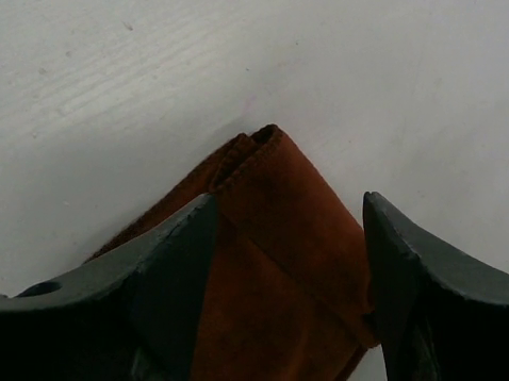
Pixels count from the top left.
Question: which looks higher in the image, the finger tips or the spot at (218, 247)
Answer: the finger tips

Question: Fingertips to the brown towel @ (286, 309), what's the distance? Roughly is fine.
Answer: 4 inches

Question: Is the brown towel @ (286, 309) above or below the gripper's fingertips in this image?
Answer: below

